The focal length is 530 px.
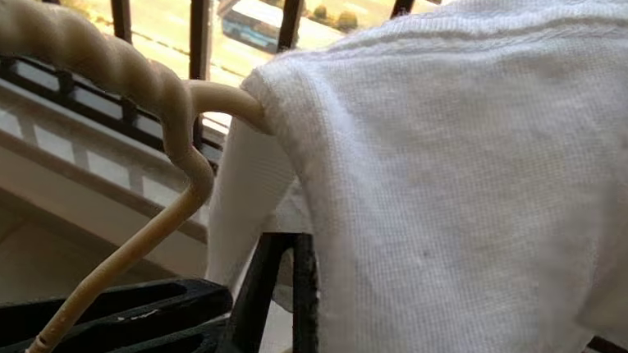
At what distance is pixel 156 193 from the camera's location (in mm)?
839

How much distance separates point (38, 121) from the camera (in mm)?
896

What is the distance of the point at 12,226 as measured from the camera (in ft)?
3.46

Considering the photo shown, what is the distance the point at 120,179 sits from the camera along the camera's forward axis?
2.771 feet

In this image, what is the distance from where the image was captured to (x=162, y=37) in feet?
2.56

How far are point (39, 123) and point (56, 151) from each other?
72 mm

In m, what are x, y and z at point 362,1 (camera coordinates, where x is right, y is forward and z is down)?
(0.053, 0.612, -0.194)

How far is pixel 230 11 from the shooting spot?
0.70m

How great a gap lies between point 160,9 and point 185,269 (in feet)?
1.47

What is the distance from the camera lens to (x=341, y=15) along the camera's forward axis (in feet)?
2.08

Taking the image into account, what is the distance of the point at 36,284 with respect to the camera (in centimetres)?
98.6

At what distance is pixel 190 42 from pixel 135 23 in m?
0.12

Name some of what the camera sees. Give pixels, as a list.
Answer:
- garment [474,167]

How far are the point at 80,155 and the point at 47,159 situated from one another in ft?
0.19

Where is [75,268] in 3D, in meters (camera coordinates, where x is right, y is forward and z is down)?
(-0.469, 1.021, 0.181)
